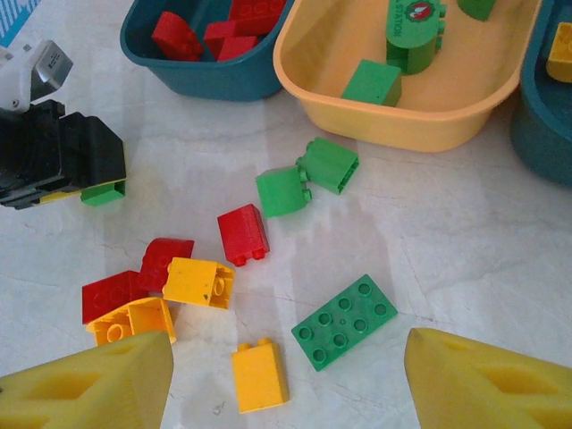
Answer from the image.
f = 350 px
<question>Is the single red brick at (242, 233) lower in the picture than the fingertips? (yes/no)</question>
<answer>no</answer>
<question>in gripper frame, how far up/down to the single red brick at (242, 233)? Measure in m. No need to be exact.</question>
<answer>down: 0.06 m</answer>
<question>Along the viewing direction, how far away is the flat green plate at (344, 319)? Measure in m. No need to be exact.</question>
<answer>0.22 m</answer>
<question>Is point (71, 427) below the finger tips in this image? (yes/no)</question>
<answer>yes</answer>
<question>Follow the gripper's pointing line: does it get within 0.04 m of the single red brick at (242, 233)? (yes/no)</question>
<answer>no</answer>
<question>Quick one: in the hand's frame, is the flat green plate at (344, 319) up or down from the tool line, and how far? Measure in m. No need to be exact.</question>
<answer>down: 0.09 m</answer>
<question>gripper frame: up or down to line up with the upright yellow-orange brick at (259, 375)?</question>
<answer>down</answer>
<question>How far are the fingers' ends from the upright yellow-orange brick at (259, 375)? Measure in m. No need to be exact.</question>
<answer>0.16 m</answer>
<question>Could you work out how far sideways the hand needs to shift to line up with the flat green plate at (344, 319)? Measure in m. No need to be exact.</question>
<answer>right: 0.04 m</answer>
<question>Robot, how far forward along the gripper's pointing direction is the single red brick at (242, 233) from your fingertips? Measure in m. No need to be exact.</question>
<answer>0.17 m</answer>
